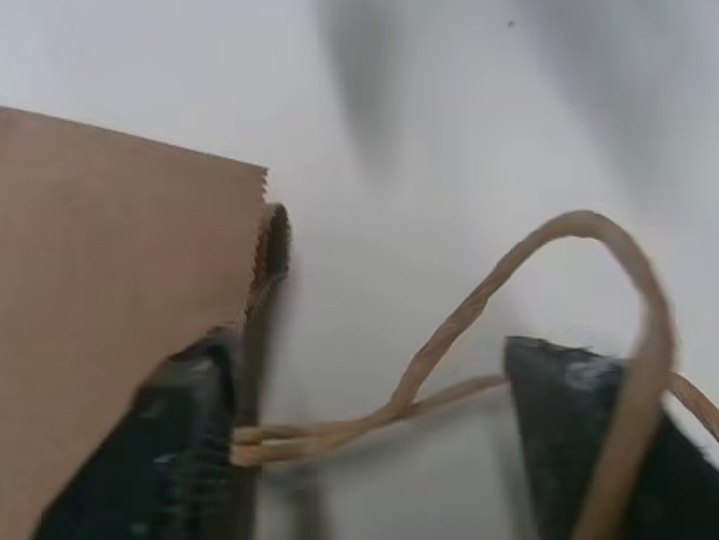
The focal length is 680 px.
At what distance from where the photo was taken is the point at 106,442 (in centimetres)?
7.3

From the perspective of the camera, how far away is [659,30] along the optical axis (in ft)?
0.611

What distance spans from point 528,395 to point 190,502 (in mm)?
49

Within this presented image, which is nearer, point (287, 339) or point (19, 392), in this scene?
point (19, 392)

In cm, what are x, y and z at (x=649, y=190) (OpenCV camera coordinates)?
(6.7, -1.8, 16.2)

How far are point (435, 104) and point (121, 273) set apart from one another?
4.20 inches

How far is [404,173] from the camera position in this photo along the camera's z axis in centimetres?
18.0

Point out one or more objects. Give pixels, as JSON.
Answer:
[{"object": "pale cord handles", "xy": [656, 335]}, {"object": "cream table", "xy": [112, 4]}]

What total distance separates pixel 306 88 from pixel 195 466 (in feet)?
0.503

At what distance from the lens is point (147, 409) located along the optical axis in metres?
0.078

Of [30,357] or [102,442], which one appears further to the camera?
[30,357]

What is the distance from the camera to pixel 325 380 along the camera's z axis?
0.487 feet

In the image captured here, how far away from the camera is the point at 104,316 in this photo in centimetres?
11.6

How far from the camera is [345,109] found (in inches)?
7.76

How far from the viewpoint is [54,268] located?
0.386ft

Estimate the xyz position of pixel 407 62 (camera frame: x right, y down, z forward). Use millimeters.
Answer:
(14, -60, 202)

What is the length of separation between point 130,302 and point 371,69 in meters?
0.116
